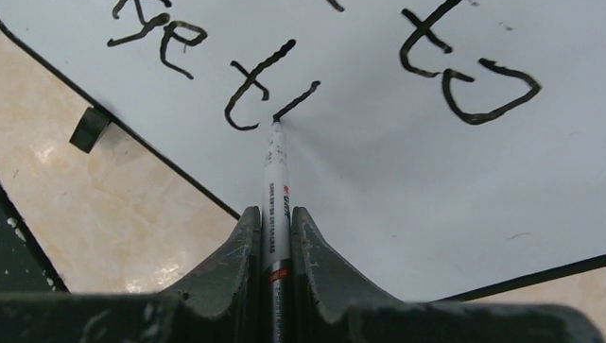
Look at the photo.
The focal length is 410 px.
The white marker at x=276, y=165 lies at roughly six inches from the camera.
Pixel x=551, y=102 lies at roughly five inches from the camera.
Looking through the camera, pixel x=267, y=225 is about five inches away.
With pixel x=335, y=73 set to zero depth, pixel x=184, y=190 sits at four inches.
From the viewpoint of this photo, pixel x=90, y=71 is nine inches away.
